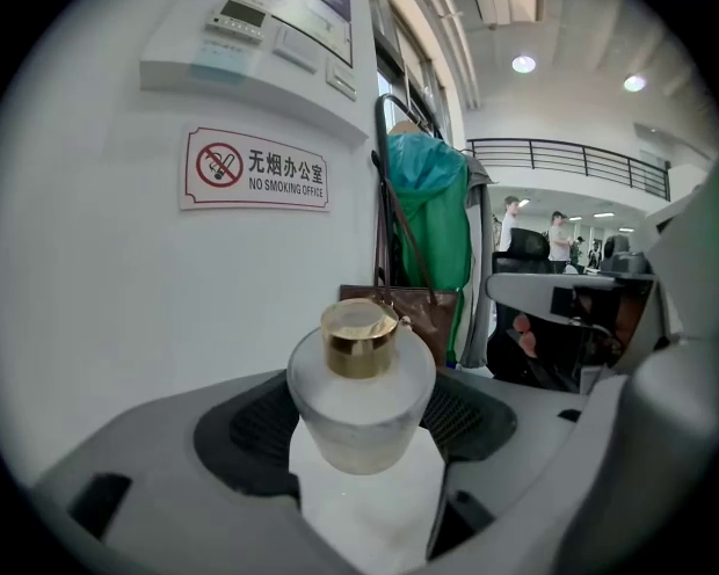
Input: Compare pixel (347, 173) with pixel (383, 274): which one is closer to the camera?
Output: pixel (347, 173)
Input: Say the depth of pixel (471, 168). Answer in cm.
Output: 42.1 cm
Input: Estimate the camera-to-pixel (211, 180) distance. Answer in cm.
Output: 16.2 cm
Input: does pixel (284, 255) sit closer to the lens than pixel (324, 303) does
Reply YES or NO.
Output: YES
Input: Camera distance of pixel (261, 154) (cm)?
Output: 20.5 cm
